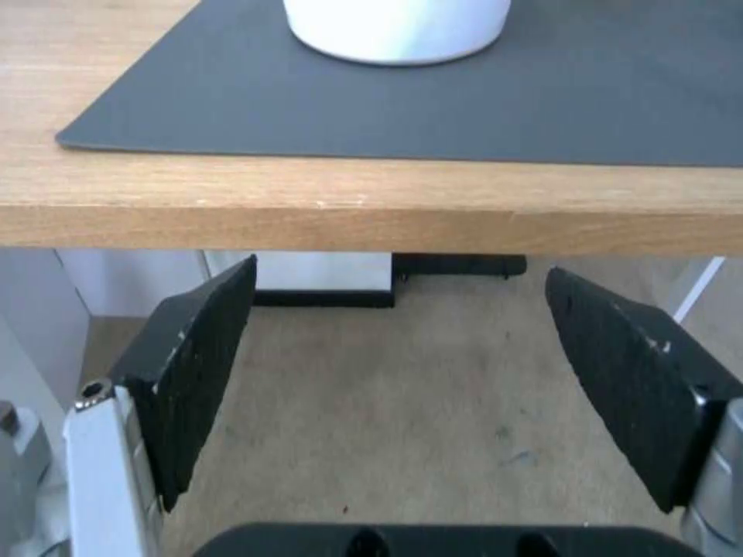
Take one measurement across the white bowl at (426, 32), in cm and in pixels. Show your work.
True size ~ 16.2 cm
Edges: (293, 32), (500, 32)
Size in pixels = 500 - 293 = 207 px
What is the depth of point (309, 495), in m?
0.896
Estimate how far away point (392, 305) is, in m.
1.223
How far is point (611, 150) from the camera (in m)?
0.212
